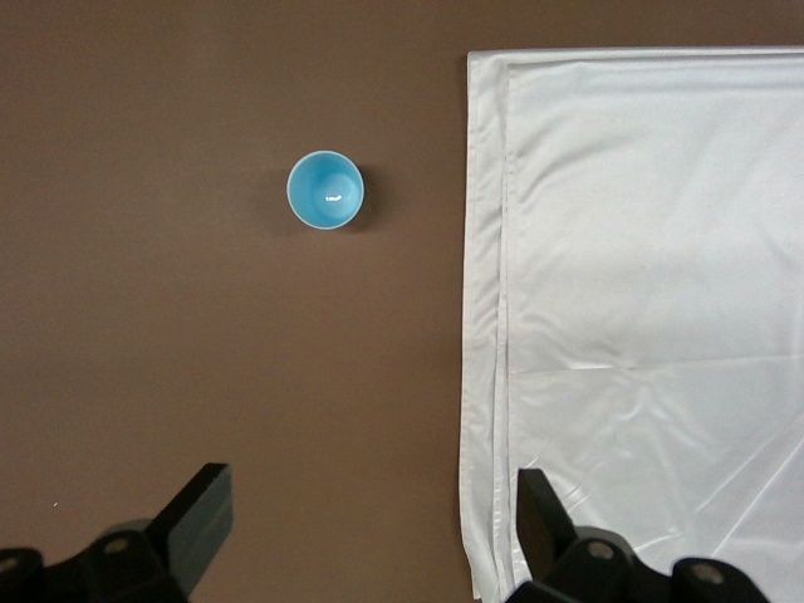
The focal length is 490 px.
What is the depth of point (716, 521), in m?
0.63
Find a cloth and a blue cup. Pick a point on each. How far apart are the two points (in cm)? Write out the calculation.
Cloth: pixel (635, 258), depth ≈ 57.3 cm
Blue cup: pixel (324, 182), depth ≈ 56.0 cm
Offset across the image ≈ 37.4 cm
Depth offset = 57.3 − 56.0 = 1.3 cm
Distance = √(offset across the image² + depth offset²) = √(37.4² + 1.3²) = 37.4 cm
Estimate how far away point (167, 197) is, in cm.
56.4
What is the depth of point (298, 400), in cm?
60.0
